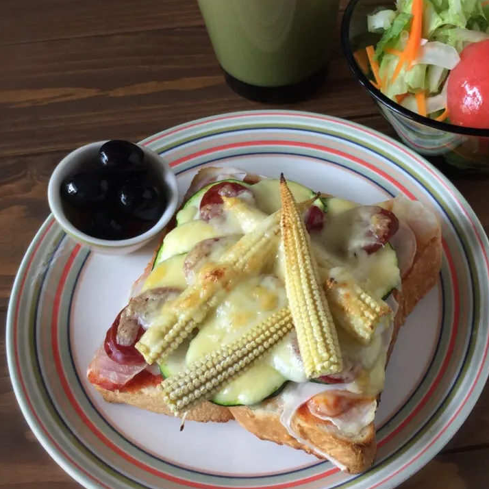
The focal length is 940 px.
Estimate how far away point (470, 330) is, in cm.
40.5
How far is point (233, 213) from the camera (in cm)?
39.7
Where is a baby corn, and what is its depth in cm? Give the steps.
Pixel: (307, 295)
Edge pixels: (281, 176), (324, 374)
Size in the image = √((324 - 281)² + (374 - 176)²) = 203 px
True size ≈ 7.7 cm
Distance from the camera = focal length × true size / size in the image = 940 × 7.7 / 203 = 35.7 cm
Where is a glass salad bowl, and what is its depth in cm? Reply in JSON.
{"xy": [470, 139], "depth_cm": 42.5}
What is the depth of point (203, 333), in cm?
36.5
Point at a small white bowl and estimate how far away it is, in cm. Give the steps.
Pixel: (105, 243)
Edge pixels: (47, 194), (176, 207)
Size in the image = √((176 - 47)² + (207 - 194)²) = 130 px
True size ≈ 5.8 cm
Distance from the camera = focal length × true size / size in the image = 940 × 5.8 / 130 = 41.9 cm
